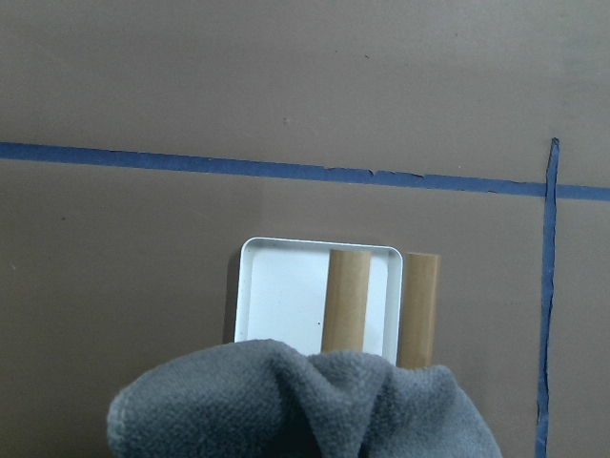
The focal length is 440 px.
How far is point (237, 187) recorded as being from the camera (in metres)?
0.289

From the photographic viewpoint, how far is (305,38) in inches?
11.65

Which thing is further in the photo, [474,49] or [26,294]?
[474,49]

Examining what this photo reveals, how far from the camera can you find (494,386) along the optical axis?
1.032 ft

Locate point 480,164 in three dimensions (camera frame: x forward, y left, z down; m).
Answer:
(0.314, -0.124, -0.047)

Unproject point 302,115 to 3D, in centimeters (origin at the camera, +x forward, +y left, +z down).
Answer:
(29.6, 0.2, -7.7)

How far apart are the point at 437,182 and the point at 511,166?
0.057m

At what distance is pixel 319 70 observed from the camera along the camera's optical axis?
297mm

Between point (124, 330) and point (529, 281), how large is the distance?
0.279 m

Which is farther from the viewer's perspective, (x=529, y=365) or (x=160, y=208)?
(x=529, y=365)

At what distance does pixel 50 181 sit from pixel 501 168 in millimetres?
300

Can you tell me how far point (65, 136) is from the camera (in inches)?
10.75

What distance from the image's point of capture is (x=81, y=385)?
10.76 inches

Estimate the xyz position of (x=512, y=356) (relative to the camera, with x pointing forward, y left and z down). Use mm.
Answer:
(317, -148, 89)

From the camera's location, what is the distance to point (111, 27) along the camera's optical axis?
277 millimetres

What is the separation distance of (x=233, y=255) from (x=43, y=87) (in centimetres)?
15.5

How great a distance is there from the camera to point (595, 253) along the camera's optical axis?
1.075ft

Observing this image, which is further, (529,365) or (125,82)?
(529,365)

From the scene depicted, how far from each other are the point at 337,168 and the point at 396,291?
3.66 inches

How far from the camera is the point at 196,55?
0.285m

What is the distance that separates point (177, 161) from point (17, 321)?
137 millimetres
